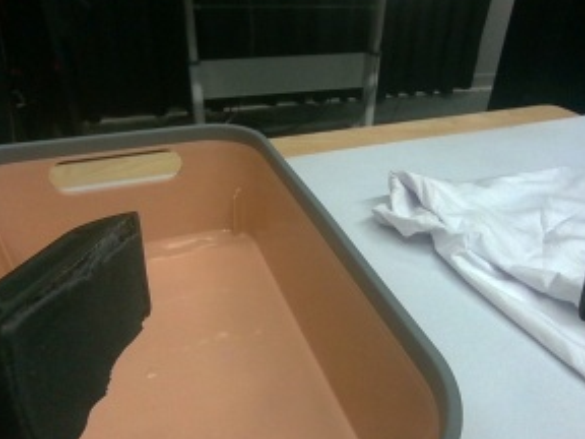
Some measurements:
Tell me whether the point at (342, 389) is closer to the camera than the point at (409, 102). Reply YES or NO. YES.
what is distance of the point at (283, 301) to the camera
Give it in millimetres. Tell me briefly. Roughly 293 millimetres.
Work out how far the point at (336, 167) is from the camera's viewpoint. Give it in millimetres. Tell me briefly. Approximately 464 millimetres.
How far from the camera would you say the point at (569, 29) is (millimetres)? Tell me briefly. 1287 millimetres, roughly.
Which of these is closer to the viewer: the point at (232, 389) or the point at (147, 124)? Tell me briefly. Should be the point at (232, 389).
